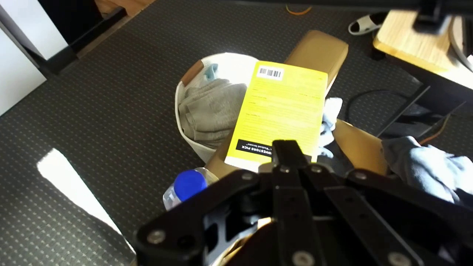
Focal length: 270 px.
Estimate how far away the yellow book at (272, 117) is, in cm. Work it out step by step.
Actual size: about 13.5 cm
Edge pixels: (239, 111), (319, 127)
Size in pixels = sqrt((319 - 239)^2 + (127 - 111)^2) = 82 px
Distance from the camera = focal length * actual size / size in pixels = 270 * 13.5 / 82 = 44.5 cm
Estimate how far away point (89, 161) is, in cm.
117.8
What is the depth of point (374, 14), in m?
1.55
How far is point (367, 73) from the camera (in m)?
1.46
